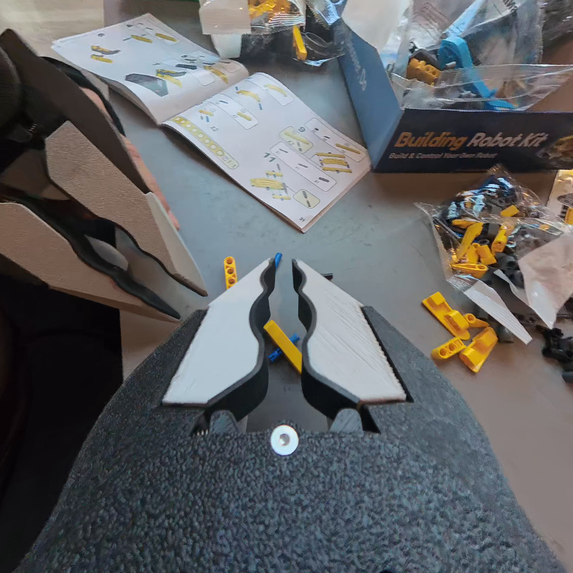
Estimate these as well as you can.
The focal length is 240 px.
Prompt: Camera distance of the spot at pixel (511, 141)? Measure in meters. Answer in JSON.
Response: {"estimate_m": 0.215}

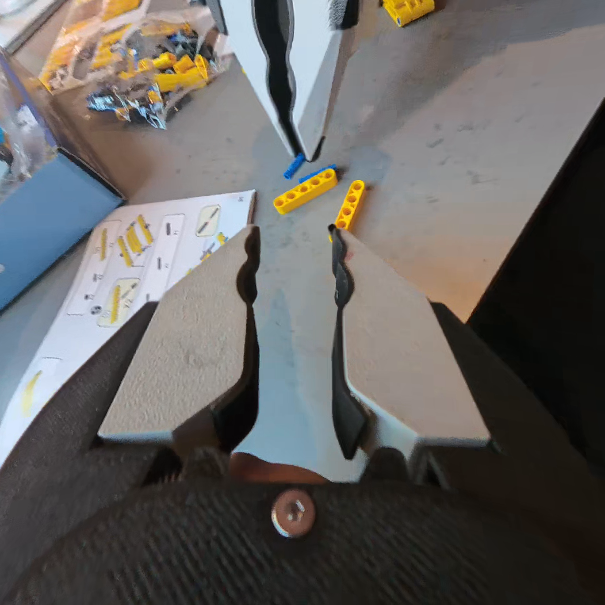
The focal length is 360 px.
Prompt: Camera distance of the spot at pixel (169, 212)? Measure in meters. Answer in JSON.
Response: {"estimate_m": 0.235}

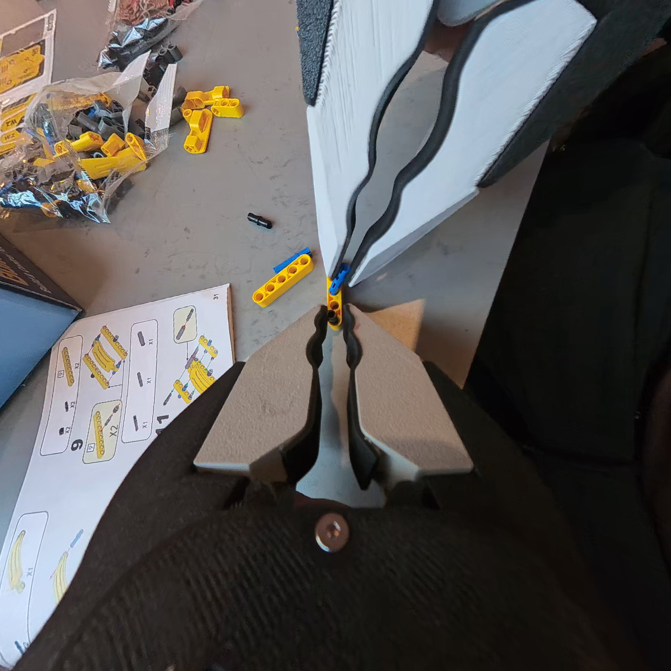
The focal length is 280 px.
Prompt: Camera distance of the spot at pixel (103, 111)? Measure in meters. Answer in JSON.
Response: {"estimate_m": 0.205}

